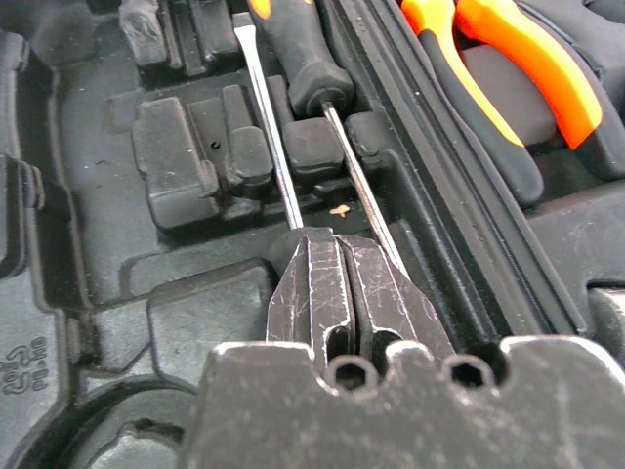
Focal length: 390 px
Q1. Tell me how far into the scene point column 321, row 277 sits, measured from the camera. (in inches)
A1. Its depth is about 2.9 in.

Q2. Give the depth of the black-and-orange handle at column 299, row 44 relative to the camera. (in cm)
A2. I'd say 14.7 cm.

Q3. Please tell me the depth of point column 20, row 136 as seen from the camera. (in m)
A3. Around 0.133 m.

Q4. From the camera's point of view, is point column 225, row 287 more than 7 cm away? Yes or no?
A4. yes

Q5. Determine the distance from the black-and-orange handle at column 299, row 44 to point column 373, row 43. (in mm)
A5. Around 28 mm.

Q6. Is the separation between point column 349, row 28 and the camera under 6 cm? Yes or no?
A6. no

